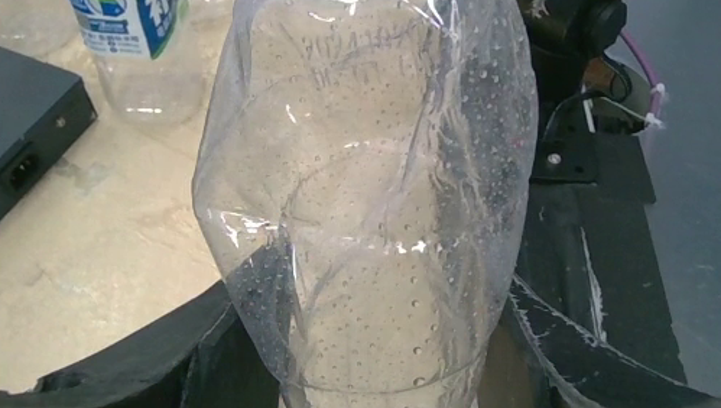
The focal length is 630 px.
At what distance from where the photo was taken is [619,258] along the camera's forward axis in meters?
0.424

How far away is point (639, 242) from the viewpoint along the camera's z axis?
1.421 ft

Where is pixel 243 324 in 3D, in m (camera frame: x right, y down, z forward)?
(-0.019, 0.019, 0.105)

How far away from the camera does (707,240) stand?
17.16 inches

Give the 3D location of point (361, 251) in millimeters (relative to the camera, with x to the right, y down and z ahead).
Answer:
(0, 6, 85)

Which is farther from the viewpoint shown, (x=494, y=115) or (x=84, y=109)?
(x=84, y=109)

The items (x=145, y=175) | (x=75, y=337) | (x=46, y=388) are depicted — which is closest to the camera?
(x=46, y=388)

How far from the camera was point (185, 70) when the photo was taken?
452 mm

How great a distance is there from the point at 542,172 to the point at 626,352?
0.140 m

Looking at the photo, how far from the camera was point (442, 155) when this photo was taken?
81 millimetres

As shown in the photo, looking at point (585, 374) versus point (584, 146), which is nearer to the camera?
point (585, 374)

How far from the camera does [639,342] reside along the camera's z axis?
39.2 cm

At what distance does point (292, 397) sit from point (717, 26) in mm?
627

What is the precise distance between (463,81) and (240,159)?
33 millimetres

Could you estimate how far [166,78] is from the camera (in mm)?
443

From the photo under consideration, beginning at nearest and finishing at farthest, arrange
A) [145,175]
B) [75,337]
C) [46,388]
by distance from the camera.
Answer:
[46,388], [75,337], [145,175]

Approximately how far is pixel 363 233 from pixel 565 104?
1.433 ft

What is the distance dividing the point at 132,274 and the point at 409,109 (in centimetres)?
37.0

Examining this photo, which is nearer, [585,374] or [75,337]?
[585,374]

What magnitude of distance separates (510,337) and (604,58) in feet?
1.501

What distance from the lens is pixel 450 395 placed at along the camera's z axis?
9.9 cm

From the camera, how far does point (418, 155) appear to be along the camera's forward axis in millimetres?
81

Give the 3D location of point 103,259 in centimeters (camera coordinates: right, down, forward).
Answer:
(-16.4, 3.5, 41.9)
